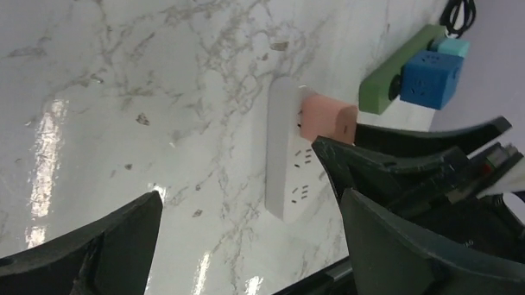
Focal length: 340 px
**Were this image turned on its side clockwise, would the green socket strip at column 380, row 89 be shown above or below the white plastic power strip at column 295, row 173? Return JSON.**
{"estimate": "below"}

**If detections are sorted by top-left-origin y in ascending order, which comes first, the green socket strip at column 380, row 89 or the white plastic power strip at column 295, row 173? Return JSON.**
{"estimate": "the green socket strip"}

**Sweeping a sheet leftward across the whole view, which ends up covered last: the white plastic power strip at column 295, row 173 or the green socket strip at column 380, row 89? Return JSON.**
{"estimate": "the white plastic power strip"}

